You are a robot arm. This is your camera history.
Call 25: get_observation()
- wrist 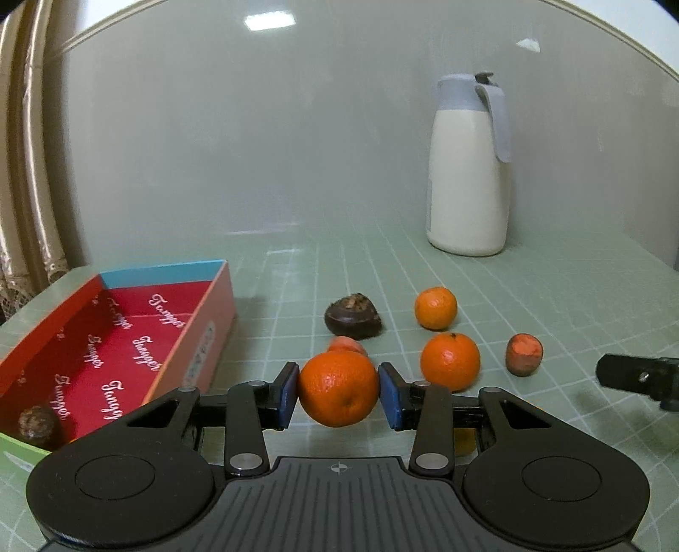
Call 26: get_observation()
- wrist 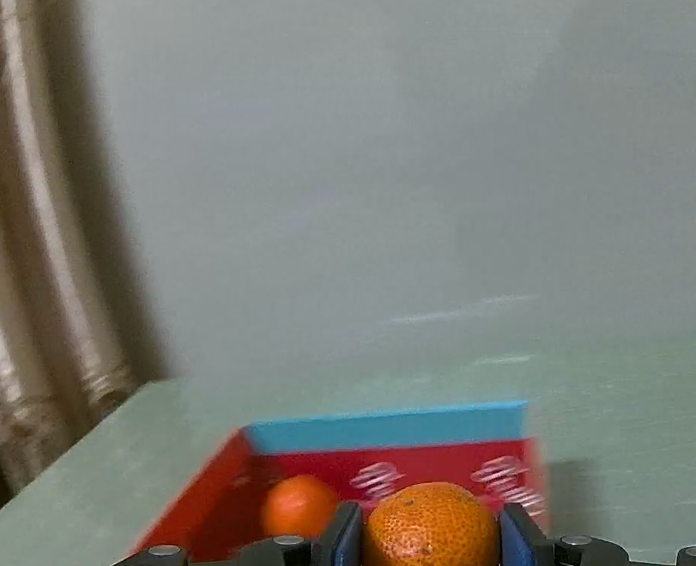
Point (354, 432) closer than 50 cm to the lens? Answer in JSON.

{"result": true}

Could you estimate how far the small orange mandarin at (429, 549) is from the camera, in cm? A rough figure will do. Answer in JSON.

{"result_cm": 12}

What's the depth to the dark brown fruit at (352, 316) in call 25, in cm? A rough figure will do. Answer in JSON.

{"result_cm": 26}

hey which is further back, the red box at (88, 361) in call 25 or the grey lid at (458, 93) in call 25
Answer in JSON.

{"result": "grey lid"}

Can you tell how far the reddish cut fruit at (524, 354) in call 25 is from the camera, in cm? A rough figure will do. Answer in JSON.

{"result_cm": 19}

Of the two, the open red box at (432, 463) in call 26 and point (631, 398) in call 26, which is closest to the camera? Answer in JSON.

{"result": "open red box at (432, 463) in call 26"}

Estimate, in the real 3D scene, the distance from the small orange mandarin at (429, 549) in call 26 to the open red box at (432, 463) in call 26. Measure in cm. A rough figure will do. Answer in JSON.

{"result_cm": 17}

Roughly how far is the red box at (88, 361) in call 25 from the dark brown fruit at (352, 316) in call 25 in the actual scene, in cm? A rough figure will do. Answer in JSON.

{"result_cm": 26}

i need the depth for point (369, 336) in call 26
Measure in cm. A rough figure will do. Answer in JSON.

{"result_cm": 57}

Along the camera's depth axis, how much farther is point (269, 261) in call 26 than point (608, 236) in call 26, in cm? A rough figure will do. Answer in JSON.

{"result_cm": 13}

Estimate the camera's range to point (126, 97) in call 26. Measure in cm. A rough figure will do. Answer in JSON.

{"result_cm": 61}

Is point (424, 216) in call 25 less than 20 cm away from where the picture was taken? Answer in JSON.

{"result": false}

